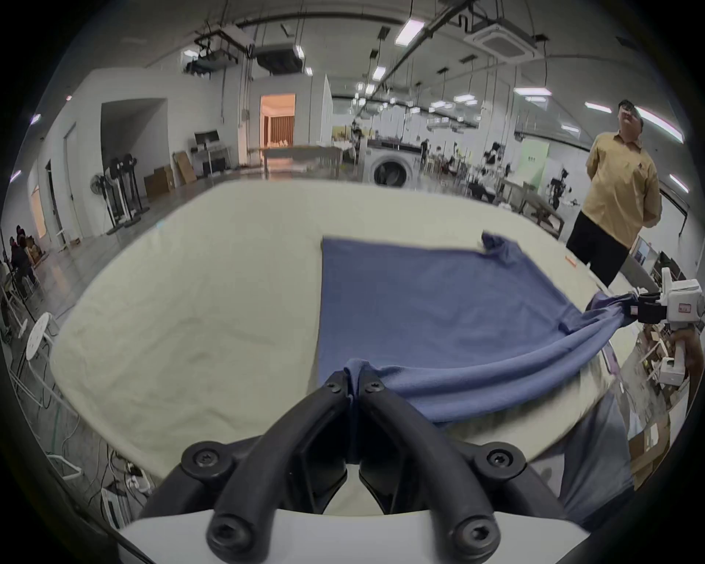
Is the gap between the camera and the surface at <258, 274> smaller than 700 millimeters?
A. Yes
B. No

A. Yes

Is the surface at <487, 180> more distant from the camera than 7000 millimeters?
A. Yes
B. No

B. No

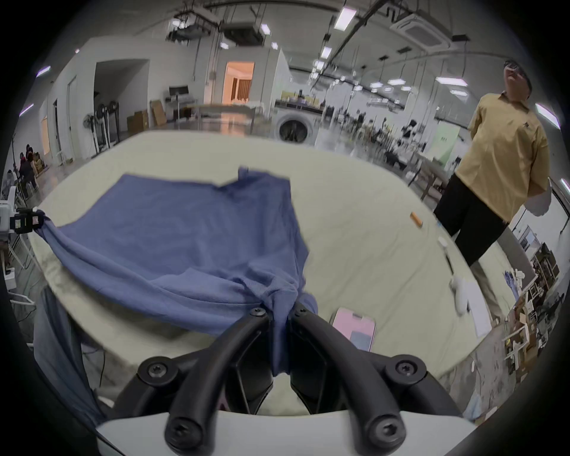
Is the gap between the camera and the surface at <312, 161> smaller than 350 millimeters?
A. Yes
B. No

B. No

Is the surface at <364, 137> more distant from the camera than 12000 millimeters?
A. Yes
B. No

B. No

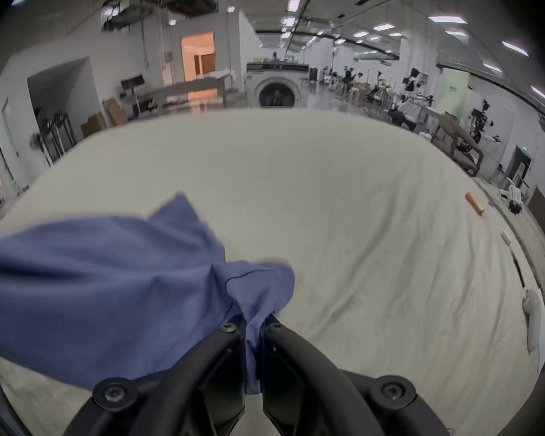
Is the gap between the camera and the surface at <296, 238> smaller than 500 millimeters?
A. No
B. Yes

B. Yes

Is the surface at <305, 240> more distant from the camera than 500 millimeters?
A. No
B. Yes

A. No

